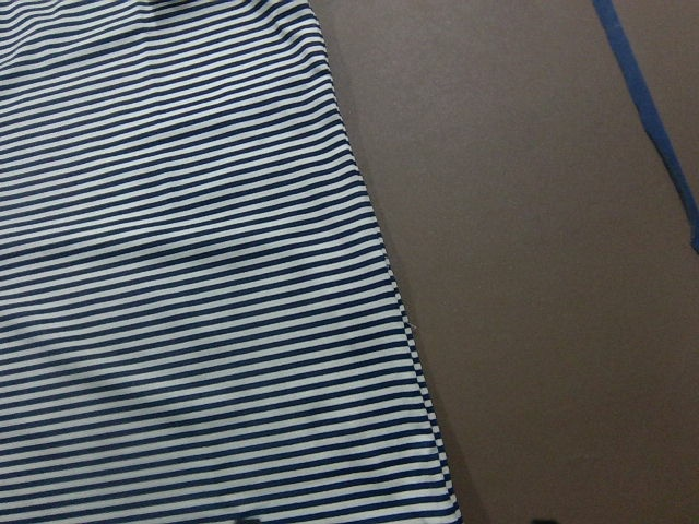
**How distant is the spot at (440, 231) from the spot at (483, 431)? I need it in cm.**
approx 10.5 cm

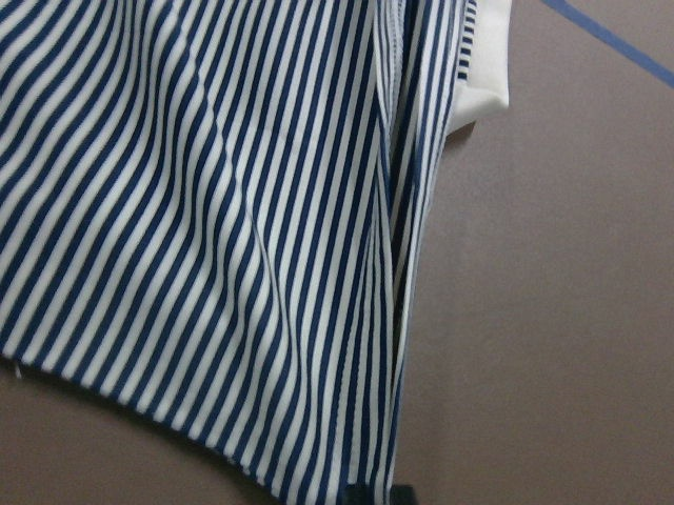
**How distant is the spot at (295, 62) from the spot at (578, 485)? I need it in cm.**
approx 21.5 cm

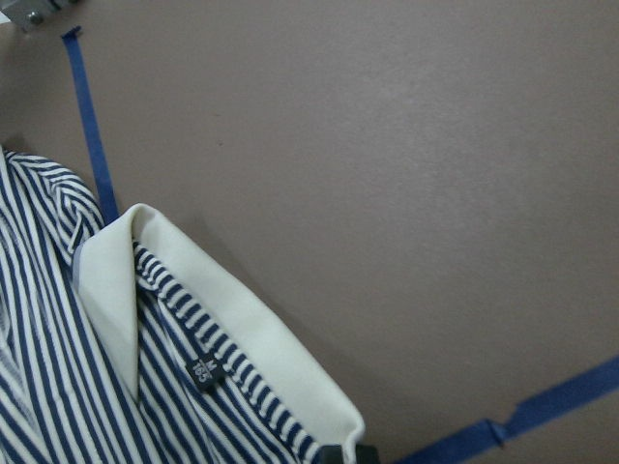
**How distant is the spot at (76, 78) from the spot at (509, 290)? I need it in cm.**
approx 30.6 cm

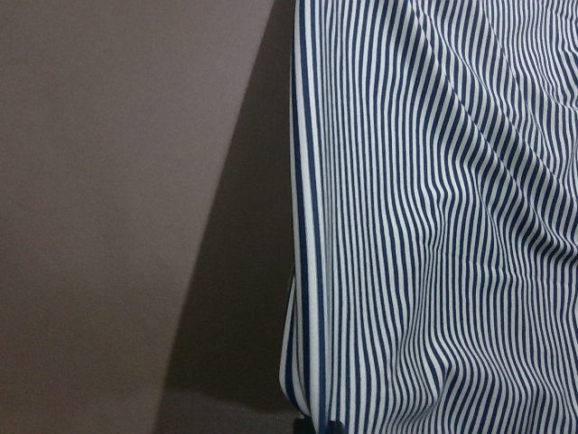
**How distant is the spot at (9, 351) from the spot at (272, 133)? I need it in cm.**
approx 15.9 cm

